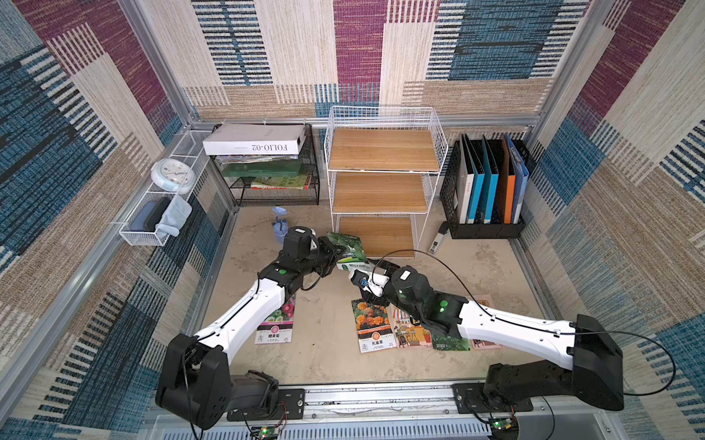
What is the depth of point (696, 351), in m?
0.551
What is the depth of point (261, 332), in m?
0.878
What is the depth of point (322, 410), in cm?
74.1
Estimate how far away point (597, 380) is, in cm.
40.2
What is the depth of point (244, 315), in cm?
49.4
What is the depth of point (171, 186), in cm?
74.2
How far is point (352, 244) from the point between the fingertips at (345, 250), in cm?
3.6
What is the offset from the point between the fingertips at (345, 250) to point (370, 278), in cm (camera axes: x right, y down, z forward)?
6.2, 4.6, -20.5
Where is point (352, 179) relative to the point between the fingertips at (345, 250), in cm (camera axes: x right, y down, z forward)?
1.8, -23.5, 14.2
